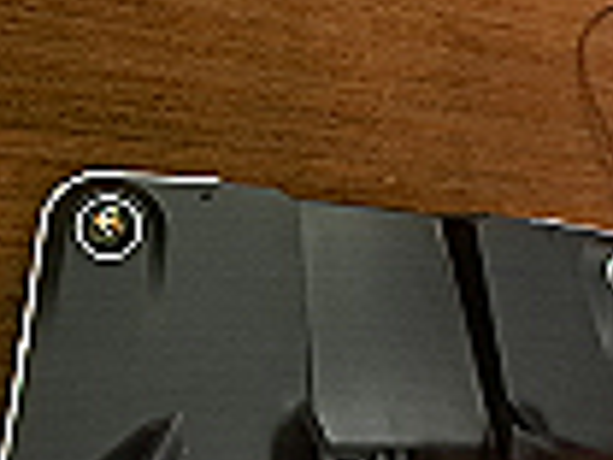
- Please report the distance between the lens and the surface at (67, 280). Measure in cm.
- 41.1 cm
- How far is the surface at (103, 109) from where the picture was taken (cm)?
- 73.4 cm
- How far is the surface at (338, 232) from me, looking through this camera (cm)?
- 55.0 cm
- what is distance between the surface at (103, 109) and the surface at (338, 232)
Measure in cm.
- 41.0 cm
- From where the camera stands, is the surface at (79, 85) or the surface at (73, 345) closer?
- The surface at (73, 345)
- Find the depth of the surface at (333, 150). Measure in cm.
- 85.7 cm
- Please give distance of the surface at (474, 380) from the surface at (79, 85). Measure in cm.
- 62.5 cm
